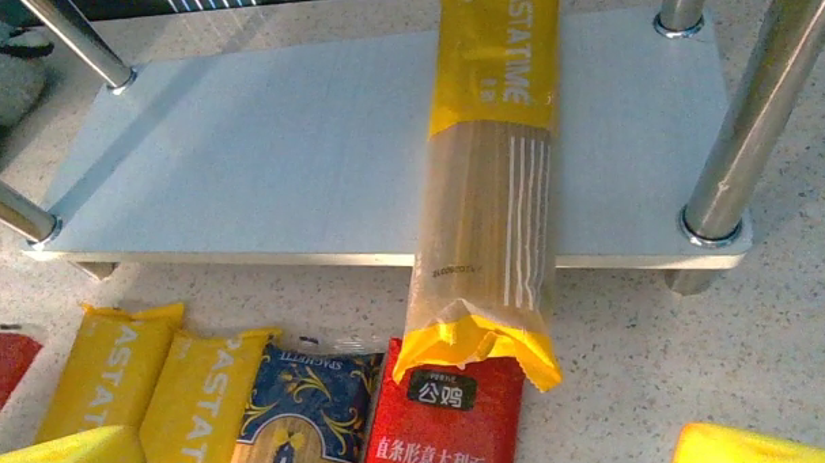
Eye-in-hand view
In the camera view, does sliding the yellow pack at x=120, y=348 toward the red pack at x=441, y=450 mean moving it left or right? -> Right.
A hand reaching in from which edge of the photo is less likely to knock the yellow pack at x=120, y=348, left or right? -> Right.
Taking the top-left corner as the origin, which would have the maximum y pixel coordinate, the yellow pack at x=120, y=348 or the red pack at x=441, y=450? -> The red pack.
